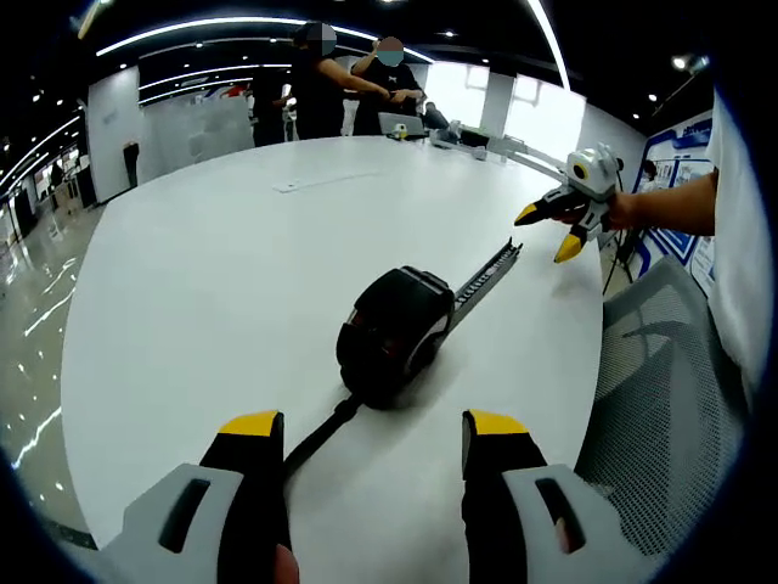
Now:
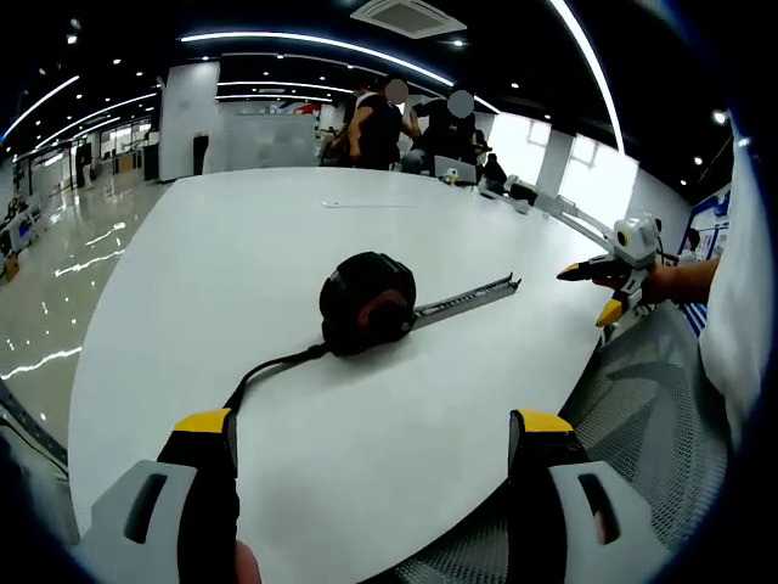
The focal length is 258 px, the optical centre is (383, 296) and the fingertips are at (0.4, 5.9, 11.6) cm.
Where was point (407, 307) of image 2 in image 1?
[446, 327]
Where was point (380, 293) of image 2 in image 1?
[426, 332]
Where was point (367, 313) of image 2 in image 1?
[411, 358]
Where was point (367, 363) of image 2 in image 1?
[410, 405]
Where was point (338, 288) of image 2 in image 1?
[365, 333]
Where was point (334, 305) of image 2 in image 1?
[363, 360]
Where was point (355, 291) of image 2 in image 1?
[390, 335]
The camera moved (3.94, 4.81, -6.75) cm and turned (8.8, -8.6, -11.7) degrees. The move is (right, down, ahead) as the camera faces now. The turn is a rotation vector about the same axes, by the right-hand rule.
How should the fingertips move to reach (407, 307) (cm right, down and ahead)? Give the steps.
In image 1: (446, 327)
Lens distortion: small
Without the rotation = (446, 327) rotated by (-8.8, 8.6, 11.7) degrees = (479, 388)
Disparity in y = 388 - 307 = 81 px
Pixels from centre = 388 - 296 = 92 px
Depth = (focal length * move down - pixels from centre * move ahead) / disparity = (258 * 4.81 - 92 * (-6.75)) / 81 = (1240.98 - (-621)) / 81 = 1861.98 / 81 = 23.0 cm
Right of the camera = (x - centre x) * depth / focal length = (407 - 383) * 23.0 / 258 = 2.1 cm
Down from the camera = (y - centre y) * depth / focal length = (307 - 296) * 23.0 / 258 = 1.0 cm
From the fingertips = (right, down, depth) - fingertips = (2.1, 1.0, 23.0) - (0.4, 5.9, 11.6) = (1.7, -4.9, 11.4) cm
Would closing now pinch that exact spot? no
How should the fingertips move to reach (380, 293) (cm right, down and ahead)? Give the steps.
In image 1: (426, 332)
Lens distortion: small
Without the rotation = (426, 332) rotated by (-8.8, 8.6, 11.7) degrees = (456, 388)
Disparity in y = 388 - 293 = 95 px
Pixels from centre = 388 - 296 = 92 px
Depth = (focal length * move down - pixels from centre * move ahead) / disparity = (258 * 4.81 - 92 * (-6.75)) / 95 = (1240.98 - (-621)) / 95 = 1861.98 / 95 = 19.6 cm
Right of the camera = (x - centre x) * depth / focal length = (380 - 383) * 19.6 / 258 = -0.2 cm
Down from the camera = (y - centre y) * depth / focal length = (293 - 296) * 19.6 / 258 = -0.2 cm
From the fingertips = (right, down, depth) - fingertips = (-0.2, -0.2, 19.6) - (0.4, 5.9, 11.6) = (-0.6, -6.1, 8.0) cm
Would closing now pinch that exact spot? no
